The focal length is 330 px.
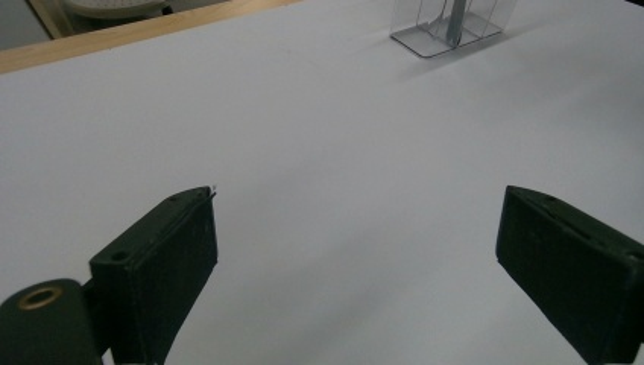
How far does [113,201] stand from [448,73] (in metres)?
0.30

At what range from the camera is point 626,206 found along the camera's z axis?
0.723 feet

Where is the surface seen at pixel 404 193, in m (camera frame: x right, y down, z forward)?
(0.055, 0.008, 0.222)

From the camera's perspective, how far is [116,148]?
0.24 metres

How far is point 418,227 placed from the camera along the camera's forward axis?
206mm

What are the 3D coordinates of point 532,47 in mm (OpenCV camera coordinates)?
(226, -145, 352)

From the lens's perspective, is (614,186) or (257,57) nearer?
(614,186)

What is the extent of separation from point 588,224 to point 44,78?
0.40m

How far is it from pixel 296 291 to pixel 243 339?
35mm

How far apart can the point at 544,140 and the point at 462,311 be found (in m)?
0.17

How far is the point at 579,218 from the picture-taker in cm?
7.4

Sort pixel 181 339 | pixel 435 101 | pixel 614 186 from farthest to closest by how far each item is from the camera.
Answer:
1. pixel 435 101
2. pixel 614 186
3. pixel 181 339

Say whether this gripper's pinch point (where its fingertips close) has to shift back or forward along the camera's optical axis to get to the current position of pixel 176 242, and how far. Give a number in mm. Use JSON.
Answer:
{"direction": "back", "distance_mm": 41}

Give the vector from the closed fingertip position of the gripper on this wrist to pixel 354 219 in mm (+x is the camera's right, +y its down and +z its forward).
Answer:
(11, 16, 95)

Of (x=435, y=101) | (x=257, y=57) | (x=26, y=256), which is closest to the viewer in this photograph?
(x=26, y=256)

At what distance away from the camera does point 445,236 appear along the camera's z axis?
0.665ft

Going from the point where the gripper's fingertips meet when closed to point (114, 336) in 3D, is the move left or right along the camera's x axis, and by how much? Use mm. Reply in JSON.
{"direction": "left", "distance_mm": 49}

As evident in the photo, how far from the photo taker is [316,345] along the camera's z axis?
0.16 m

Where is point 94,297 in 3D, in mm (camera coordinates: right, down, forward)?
(-42, 21, 60)

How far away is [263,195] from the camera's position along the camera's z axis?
219 mm

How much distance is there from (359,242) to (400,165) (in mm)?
72

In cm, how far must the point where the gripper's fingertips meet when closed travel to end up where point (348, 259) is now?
8.7

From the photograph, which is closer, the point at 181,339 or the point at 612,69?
the point at 181,339

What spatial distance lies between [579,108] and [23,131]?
458 mm

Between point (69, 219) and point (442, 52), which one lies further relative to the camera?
point (442, 52)

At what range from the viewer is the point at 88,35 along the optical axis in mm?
383

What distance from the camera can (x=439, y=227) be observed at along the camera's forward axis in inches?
8.12
